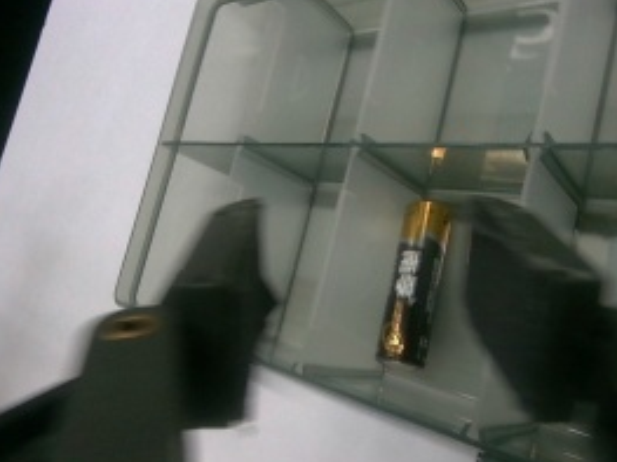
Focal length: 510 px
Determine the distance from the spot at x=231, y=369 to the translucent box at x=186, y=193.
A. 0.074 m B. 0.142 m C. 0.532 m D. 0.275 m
B
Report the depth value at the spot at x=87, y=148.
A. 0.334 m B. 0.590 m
A
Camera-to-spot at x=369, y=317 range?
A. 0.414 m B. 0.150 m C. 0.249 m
B
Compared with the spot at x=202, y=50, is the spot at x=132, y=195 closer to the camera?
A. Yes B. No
B
